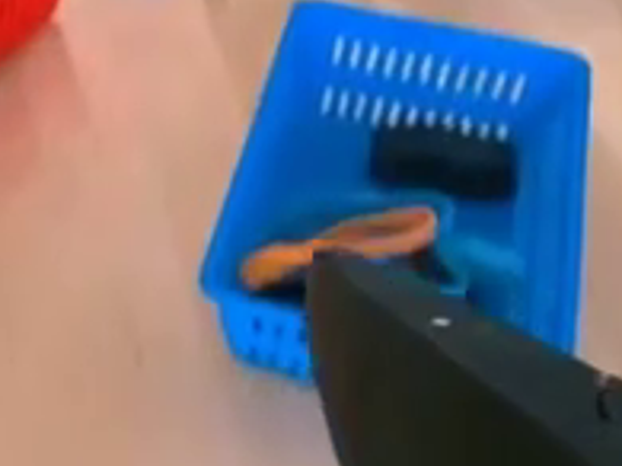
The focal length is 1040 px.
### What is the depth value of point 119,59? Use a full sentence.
The distance from the camera to point 119,59 comes out to 47.8 centimetres.

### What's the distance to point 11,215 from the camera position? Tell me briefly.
The camera sees point 11,215 at a depth of 41.6 centimetres.

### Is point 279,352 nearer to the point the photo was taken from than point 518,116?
Yep.

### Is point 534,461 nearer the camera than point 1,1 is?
Yep.

